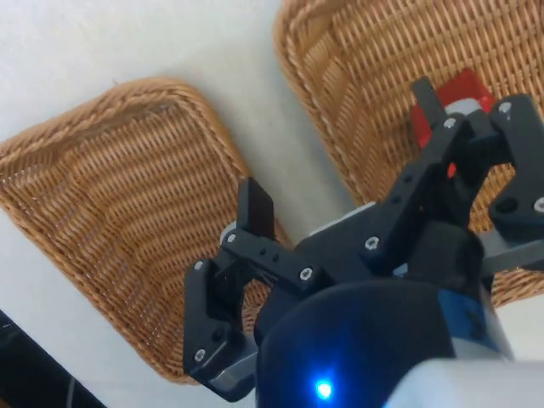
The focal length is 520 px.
The image puts the spot at <37, 297> at a depth of 0.57 meters.
In camera coordinates, the spot at <117, 166> has a depth of 0.45 meters.
A string stretched from the spot at <190, 110> to the spot at <507, 90> would measure 0.23 meters.
In the real scene, the spot at <460, 19> and the spot at <37, 297> are separated by 0.50 meters, point to point.
Measured from the camera, the spot at <8, 155> is 0.38 meters away.
Relative to the camera, the spot at <190, 110> sits at a depth of 0.35 meters.
Between the spot at <48, 16> and the spot at <117, 166>, the distance is 0.13 meters.
